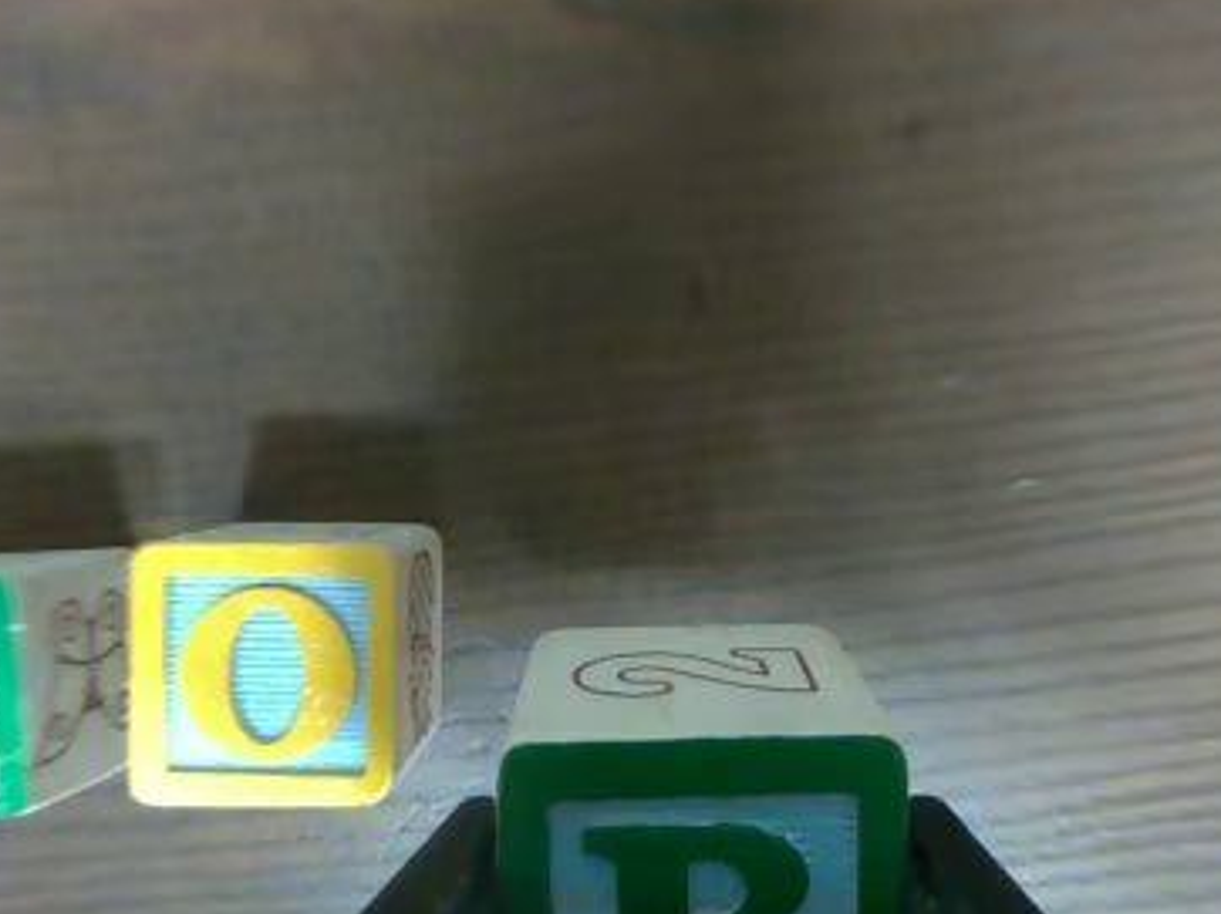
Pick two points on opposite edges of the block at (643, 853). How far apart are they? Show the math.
True size ≈ 2.9 cm
Endpoints: (500, 853), (902, 853)
Size in the image = 902 - 500 = 402 px
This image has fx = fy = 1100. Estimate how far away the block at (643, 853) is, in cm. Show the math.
Depth = focal length * true size / size in the image = 1100 * 2.9 / 402 = 7.9 cm
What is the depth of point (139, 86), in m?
0.149
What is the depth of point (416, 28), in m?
0.150
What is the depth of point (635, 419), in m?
0.153
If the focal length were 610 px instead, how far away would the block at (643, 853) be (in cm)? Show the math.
Depth = focal length * true size / size in the image = 610 * 2.9 / 402 = 4.4 cm
